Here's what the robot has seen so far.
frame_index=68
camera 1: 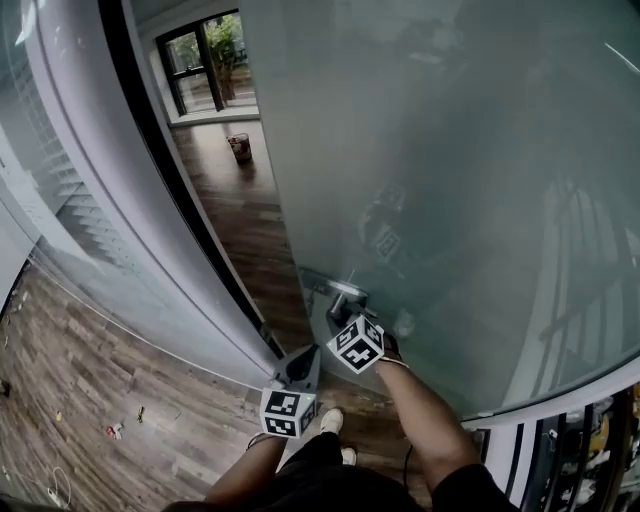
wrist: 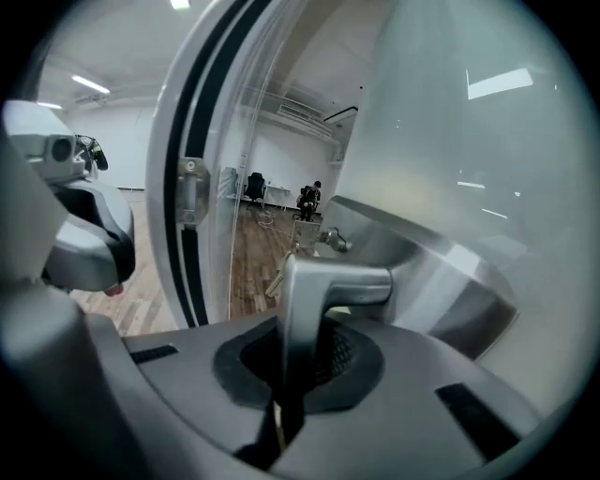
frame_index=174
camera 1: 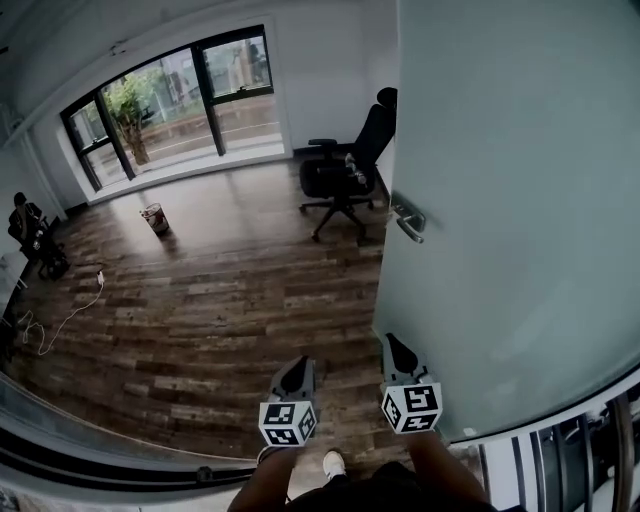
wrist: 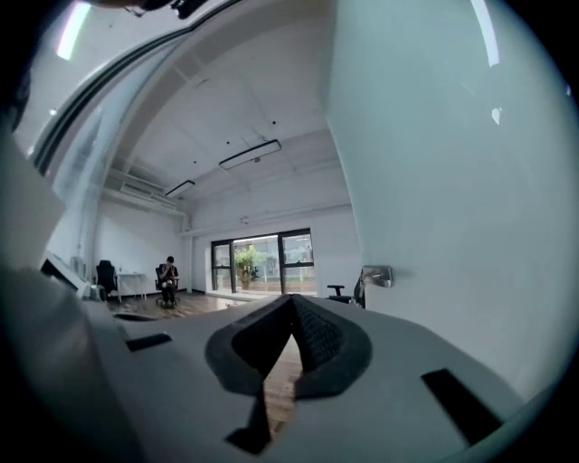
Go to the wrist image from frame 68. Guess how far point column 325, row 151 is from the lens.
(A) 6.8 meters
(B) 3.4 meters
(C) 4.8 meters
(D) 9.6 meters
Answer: C
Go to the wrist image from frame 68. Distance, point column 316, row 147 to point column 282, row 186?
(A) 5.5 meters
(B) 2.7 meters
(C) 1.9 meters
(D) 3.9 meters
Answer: C
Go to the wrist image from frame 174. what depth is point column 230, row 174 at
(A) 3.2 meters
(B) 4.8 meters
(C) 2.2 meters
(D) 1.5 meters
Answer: A
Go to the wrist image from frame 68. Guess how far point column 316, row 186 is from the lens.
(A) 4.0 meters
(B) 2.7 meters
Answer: A
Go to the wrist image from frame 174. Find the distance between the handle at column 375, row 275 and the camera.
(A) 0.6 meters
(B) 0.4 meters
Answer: B
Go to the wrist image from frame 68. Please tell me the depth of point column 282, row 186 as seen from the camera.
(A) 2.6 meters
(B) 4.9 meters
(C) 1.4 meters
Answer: B
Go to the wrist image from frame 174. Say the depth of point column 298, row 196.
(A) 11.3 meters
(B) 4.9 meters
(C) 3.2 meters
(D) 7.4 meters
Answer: C
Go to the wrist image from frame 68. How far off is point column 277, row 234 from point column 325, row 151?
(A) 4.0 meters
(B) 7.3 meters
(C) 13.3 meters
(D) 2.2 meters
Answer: A
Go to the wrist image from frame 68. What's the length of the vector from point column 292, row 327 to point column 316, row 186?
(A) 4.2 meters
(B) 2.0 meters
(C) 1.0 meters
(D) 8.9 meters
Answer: A
